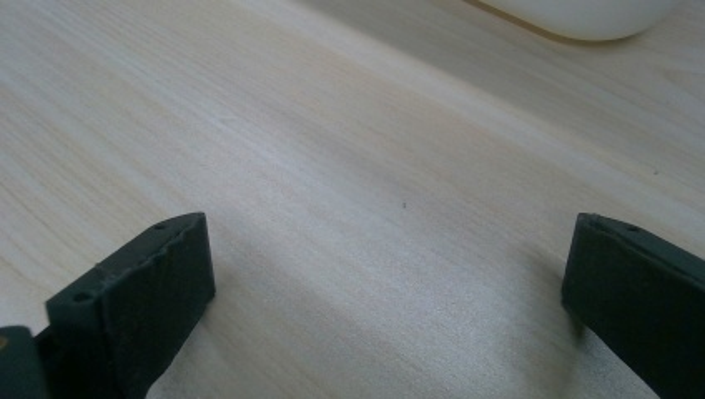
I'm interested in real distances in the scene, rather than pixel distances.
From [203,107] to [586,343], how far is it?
0.430ft

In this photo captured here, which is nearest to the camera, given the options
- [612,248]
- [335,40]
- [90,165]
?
[612,248]

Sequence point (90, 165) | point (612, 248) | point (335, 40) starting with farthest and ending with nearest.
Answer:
point (335, 40) > point (90, 165) > point (612, 248)

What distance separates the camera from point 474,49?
0.450ft

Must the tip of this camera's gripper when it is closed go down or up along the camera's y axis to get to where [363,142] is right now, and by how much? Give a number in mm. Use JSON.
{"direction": "up", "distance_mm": 25}

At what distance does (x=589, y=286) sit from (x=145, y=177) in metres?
0.122

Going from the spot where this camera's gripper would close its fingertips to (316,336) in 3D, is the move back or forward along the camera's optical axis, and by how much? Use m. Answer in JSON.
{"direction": "back", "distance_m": 0.022}

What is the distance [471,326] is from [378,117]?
0.071 metres

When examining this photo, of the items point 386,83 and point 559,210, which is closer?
point 559,210

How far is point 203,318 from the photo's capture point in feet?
0.305

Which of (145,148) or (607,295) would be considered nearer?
(607,295)

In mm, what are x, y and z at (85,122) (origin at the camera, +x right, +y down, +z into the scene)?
(-91, -26, 122)

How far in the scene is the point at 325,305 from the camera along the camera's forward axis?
94 mm

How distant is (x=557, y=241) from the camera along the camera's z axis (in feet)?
0.334

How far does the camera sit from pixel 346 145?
0.117 metres

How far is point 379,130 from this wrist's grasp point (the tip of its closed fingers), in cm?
3.0

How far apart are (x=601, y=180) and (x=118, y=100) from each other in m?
0.162

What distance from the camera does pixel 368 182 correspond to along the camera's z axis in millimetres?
111

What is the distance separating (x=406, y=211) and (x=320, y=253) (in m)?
0.028

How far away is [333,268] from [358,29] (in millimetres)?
97

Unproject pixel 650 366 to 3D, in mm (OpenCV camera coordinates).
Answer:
(51, 29, 61)

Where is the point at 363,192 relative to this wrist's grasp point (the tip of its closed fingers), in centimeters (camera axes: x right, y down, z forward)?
(-0.5, -0.9, -0.3)

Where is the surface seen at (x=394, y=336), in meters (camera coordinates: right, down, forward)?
(0.011, 0.035, 0.091)

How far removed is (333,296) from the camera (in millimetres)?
95

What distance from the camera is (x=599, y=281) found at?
70 mm

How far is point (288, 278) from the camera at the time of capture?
98 mm
